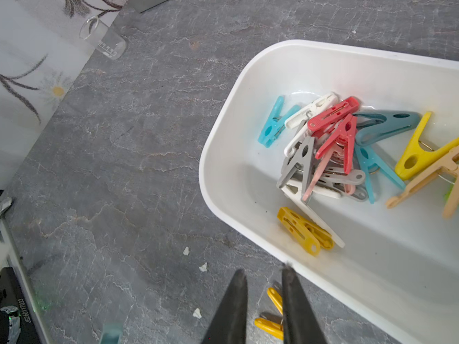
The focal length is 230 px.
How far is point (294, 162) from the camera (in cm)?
22.0
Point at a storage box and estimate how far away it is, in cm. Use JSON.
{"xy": [210, 165], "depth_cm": 21.4}
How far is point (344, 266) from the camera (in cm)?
19.2
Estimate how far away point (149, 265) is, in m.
0.29
